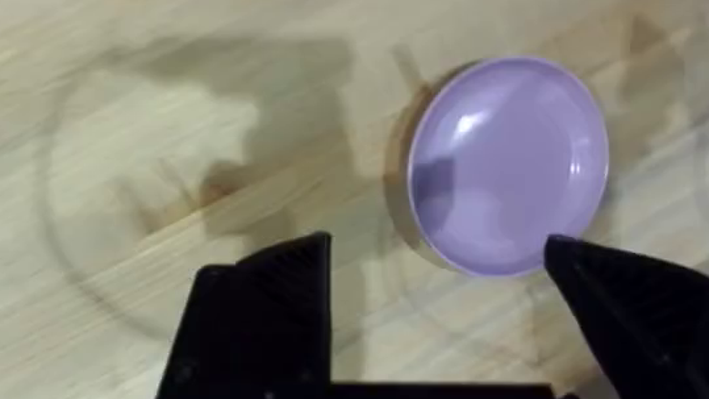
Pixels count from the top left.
Question: Need to know if the point at 11,77 is further from the camera than the plate at pixel 508,165. Return JSON.
Answer: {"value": false}

Question: Which is farther out, the point at 526,236 or the point at 247,273? Return JSON.
Answer: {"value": "point at 526,236"}

Question: What's the depth of the point at 580,386 in this frame? [millimeters] Return JSON.
Answer: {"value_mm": 466}

Question: How much distance lies between the plate at pixel 508,165 and the point at 461,65, point to point? [millimeters] Return JSON.
Answer: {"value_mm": 92}

Question: does the point at 461,65 sit further than 700 mm away from the lens
Return JSON.
Answer: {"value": false}

Question: depth from camera for the point at 491,344
[millimeters] Return JSON.
Answer: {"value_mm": 431}

Question: distance camera the point at 601,174
[millimeters] Return JSON.
Answer: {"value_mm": 417}

